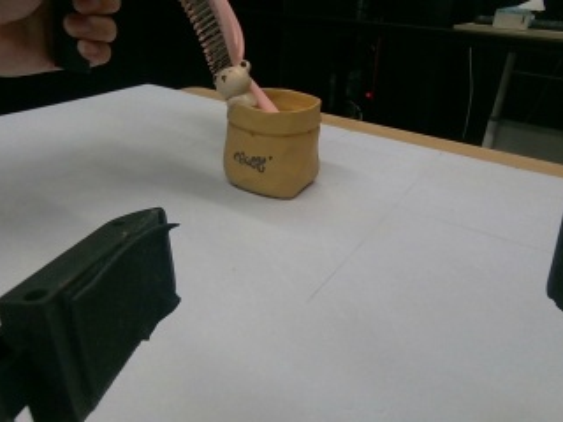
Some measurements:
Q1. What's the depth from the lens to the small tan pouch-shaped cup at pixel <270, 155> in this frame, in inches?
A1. 12.0

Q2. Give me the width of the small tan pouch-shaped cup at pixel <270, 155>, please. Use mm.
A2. 74

